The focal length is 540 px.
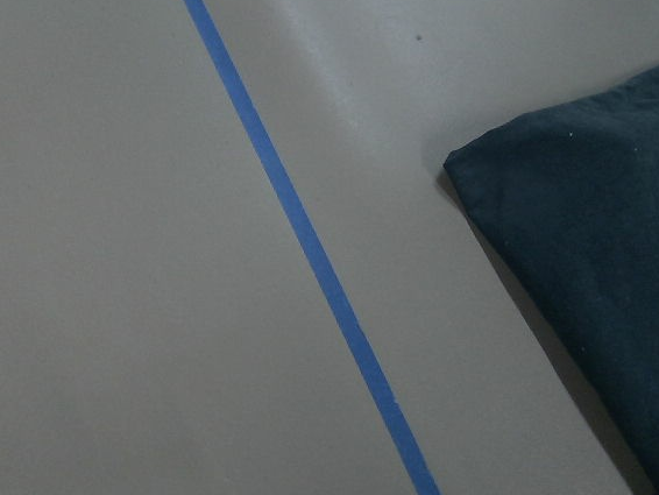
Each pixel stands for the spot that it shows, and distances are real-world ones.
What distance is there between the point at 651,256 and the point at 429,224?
12.6 cm

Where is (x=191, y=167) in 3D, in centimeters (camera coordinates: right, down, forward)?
(-7.2, -4.2, 28.1)

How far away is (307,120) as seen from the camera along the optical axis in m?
0.30

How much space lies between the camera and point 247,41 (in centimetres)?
31.2

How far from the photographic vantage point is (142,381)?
243 millimetres

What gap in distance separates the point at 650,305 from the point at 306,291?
185mm

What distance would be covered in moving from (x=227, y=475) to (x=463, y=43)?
281 millimetres

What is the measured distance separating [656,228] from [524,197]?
0.08 meters

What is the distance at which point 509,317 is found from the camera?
28.5 cm

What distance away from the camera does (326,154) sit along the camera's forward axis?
11.70 inches

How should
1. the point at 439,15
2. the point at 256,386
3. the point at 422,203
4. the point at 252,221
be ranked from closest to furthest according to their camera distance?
the point at 256,386 < the point at 252,221 < the point at 422,203 < the point at 439,15

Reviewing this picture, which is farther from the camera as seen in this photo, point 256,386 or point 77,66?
point 77,66

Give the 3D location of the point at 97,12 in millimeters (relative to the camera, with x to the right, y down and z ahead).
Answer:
(-130, -132, 300)

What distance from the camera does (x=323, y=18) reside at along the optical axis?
327 mm

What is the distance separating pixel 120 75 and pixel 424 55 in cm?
17.7

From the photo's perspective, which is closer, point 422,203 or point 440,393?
point 440,393

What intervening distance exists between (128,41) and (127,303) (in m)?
0.15

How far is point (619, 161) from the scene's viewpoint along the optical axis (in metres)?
0.31

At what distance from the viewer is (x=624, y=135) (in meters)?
0.32

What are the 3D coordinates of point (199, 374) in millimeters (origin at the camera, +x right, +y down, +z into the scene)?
(-60, 58, 248)

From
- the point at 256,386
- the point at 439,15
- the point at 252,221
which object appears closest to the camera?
the point at 256,386

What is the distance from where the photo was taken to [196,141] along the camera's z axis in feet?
0.94

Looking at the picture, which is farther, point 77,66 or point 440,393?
point 77,66
